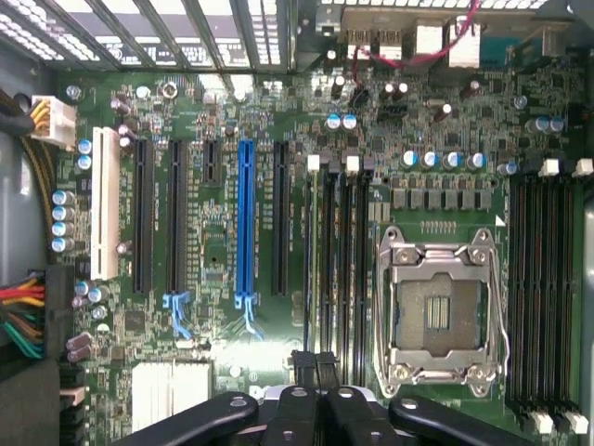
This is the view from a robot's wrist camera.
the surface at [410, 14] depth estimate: 189 millimeters
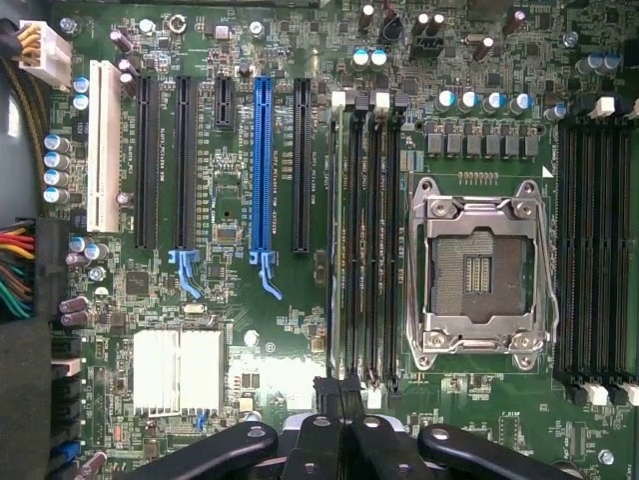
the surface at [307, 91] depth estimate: 200 millimeters
